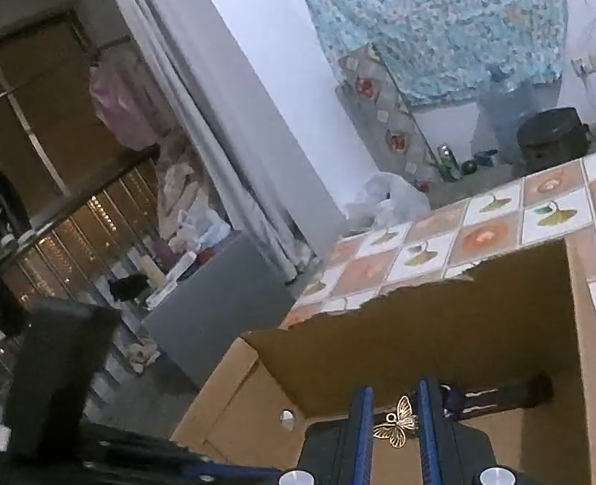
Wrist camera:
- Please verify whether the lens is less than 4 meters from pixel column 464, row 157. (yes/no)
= Yes.
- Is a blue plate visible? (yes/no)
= No.
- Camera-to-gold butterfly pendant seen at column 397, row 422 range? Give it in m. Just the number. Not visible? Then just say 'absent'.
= 0.339
